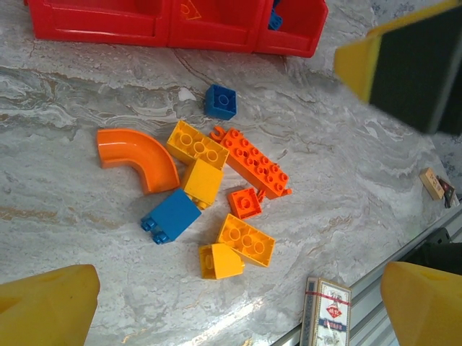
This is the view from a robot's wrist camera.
Input: A caption banner slides in from one edge of the photo. From which edge, bottom or top, must it come to cover the yellow studded brick located at (195, 144) before the blue brick located at (172, 217)?
Output: Top
Input: Compared with the blue brick located at (172, 217), does the yellow studded brick located at (195, 144) have more room between it and the photo's top edge?
Output: No
